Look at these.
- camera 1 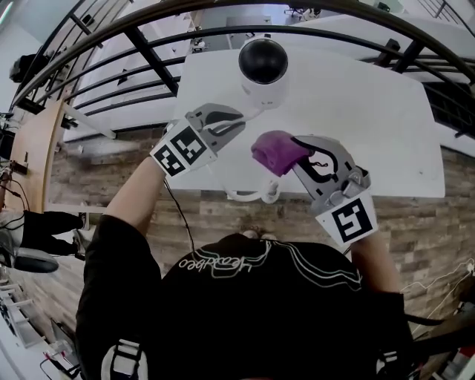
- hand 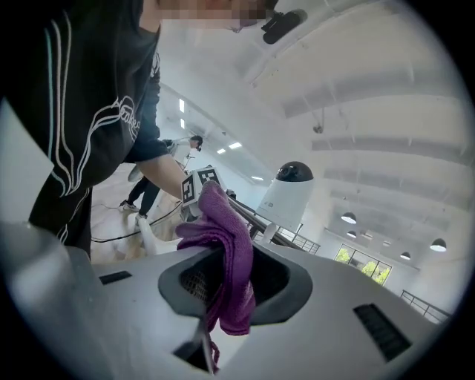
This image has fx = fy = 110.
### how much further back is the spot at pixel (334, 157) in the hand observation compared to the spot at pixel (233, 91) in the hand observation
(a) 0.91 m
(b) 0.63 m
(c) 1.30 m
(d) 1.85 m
(a)

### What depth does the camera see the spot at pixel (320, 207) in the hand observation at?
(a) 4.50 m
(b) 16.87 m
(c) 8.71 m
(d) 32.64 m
(a)

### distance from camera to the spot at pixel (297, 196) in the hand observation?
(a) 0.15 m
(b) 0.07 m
(a)

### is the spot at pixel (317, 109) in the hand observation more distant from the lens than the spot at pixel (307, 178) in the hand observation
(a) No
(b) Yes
(b)

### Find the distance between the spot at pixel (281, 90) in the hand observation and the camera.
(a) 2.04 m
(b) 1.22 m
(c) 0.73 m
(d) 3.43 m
(a)

